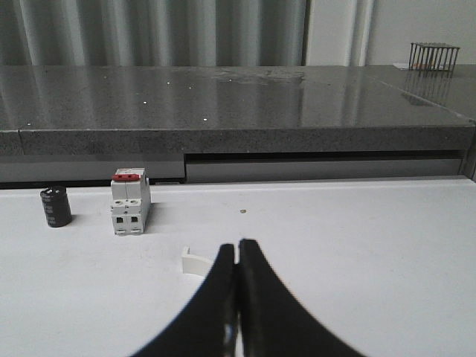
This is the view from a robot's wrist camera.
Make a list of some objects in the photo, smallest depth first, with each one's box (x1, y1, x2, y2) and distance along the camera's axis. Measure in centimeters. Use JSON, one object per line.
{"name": "white plastic piece", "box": [181, 246, 213, 277], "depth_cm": 38.8}
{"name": "white plastic piece", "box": [111, 168, 151, 235], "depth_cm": 44.4}
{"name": "black cylinder", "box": [40, 186, 72, 228], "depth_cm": 46.2}
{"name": "black wire rack", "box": [408, 42, 460, 72], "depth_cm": 103.5}

